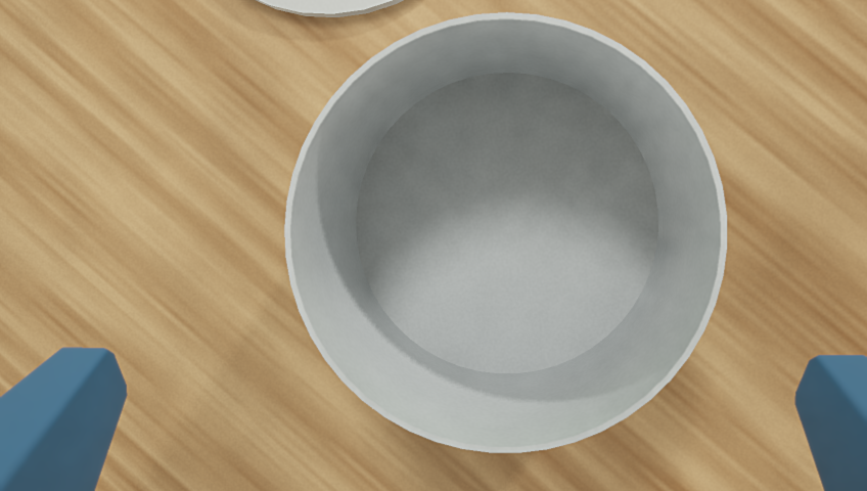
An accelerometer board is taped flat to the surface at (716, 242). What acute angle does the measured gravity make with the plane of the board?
1°

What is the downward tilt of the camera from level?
82°

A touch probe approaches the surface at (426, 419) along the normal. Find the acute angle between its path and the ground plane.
0°

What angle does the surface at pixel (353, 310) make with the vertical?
1°

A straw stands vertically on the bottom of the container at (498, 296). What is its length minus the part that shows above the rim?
5.4 centimetres

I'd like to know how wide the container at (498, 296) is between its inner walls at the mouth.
7.9 centimetres

